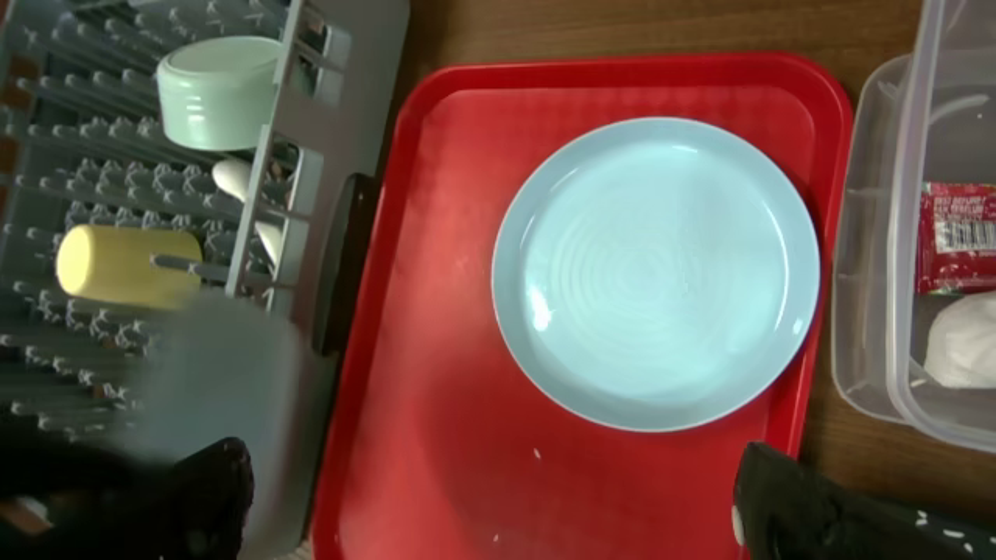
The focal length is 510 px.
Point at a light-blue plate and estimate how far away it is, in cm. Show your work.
Position in the image: (655, 266)
Edges: (492, 275), (819, 275)
Span in the image = 819 - 492 = 327 px
Actual span ≈ 18.6 cm
Depth = focal length · actual span / span in the image = 510 · 18.6 / 327 = 29.0 cm
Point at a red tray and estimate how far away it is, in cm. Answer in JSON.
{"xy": [472, 473], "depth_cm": 34.1}
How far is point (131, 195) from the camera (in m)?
0.52
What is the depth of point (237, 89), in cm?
34.9
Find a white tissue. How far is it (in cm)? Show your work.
Position in the image: (959, 364)
Edges: (960, 300), (960, 388)
Span in the image = 388 - 300 = 88 px
Actual span ≈ 3.8 cm
Depth = focal length · actual span / span in the image = 510 · 3.8 / 88 = 22.0 cm
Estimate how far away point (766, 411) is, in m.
0.27
